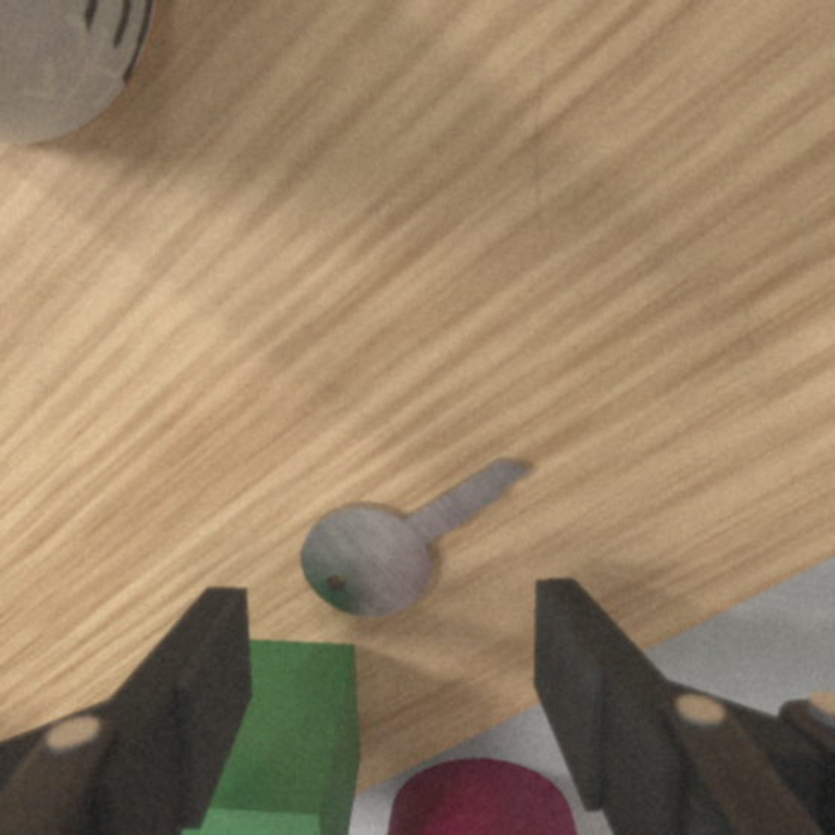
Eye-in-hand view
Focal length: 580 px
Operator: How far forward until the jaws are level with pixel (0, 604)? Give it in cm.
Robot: Pixel (0, 604): 2.9 cm.
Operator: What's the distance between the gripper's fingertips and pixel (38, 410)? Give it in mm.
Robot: Close to 80 mm.
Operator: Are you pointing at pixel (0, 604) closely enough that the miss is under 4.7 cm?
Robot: No.
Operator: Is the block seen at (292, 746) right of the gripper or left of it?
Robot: Left, I think.
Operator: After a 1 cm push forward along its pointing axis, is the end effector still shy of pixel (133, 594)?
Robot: Yes.
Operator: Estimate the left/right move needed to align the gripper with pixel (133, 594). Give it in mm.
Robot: 57 mm left, approximately.
